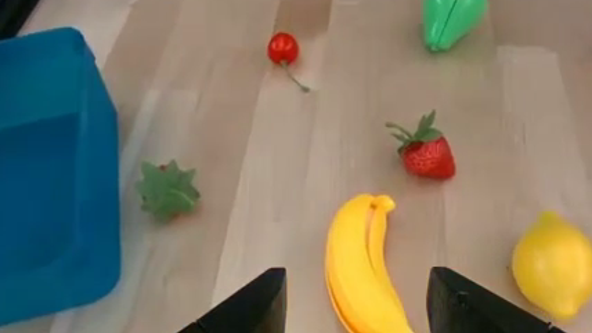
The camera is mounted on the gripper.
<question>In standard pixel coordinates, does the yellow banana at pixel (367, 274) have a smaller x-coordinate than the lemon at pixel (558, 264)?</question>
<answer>yes</answer>
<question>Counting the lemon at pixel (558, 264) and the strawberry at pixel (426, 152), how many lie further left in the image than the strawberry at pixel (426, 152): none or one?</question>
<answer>none</answer>
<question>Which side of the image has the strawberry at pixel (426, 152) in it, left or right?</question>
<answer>right</answer>
